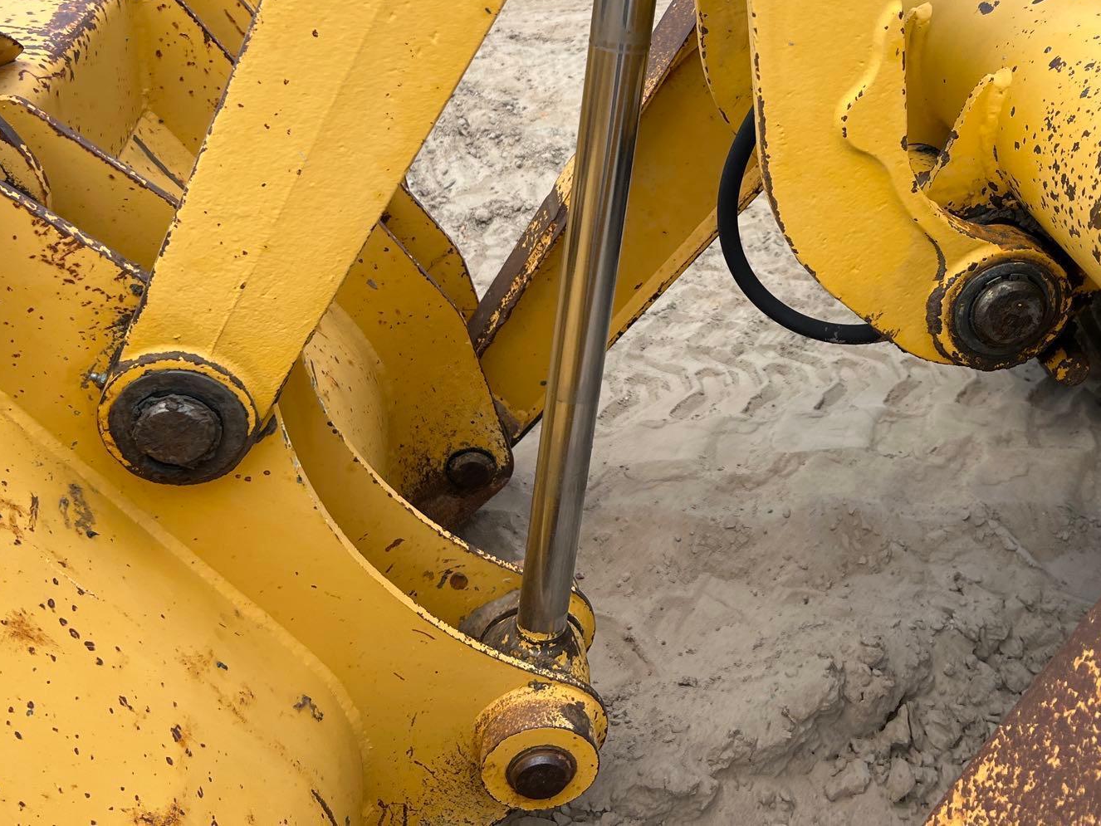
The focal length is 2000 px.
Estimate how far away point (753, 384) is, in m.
2.33
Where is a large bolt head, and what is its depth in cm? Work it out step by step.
Position in the image: (1005, 310)
Edges: (955, 339), (1051, 281)
Span in pixels = sqrt((1051 - 955)**2 + (339 - 281)**2) = 112 px
Real span ~ 7.7 cm
Depth = focal length * real span / span in pixels = 2000 * 7.7 / 112 = 137.5 cm
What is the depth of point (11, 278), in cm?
127.4
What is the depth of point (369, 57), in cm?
118.2
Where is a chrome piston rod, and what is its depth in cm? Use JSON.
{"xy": [596, 187], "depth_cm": 137.3}
